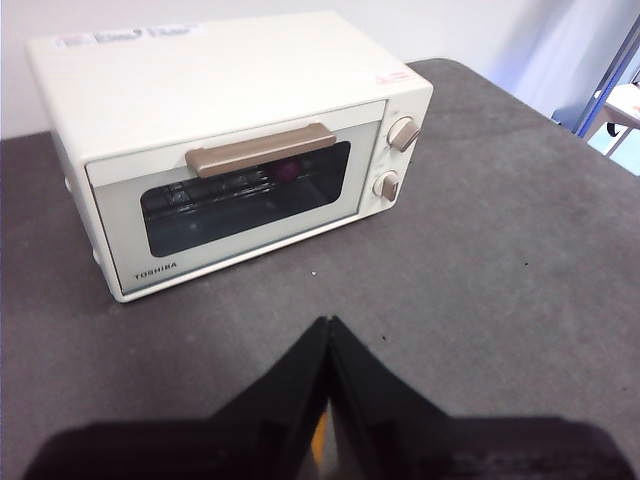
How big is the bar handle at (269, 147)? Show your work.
Real span ≈ 13.3 cm
Endpoints: (189, 165), (332, 134)
Span in pixels = sqrt((332 - 189)^2 + (165 - 134)^2) = 146 px
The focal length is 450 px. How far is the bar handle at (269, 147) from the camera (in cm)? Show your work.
Depth = focal length * real span / span in pixels = 450 * 13.3 / 146 = 41.0 cm
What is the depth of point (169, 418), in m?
0.41
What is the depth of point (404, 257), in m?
0.59
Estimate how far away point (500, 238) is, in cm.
64.4
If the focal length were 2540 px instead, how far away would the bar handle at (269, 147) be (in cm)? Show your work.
Depth = focal length * real span / span in pixels = 2540 * 13.3 / 146 = 231.4 cm
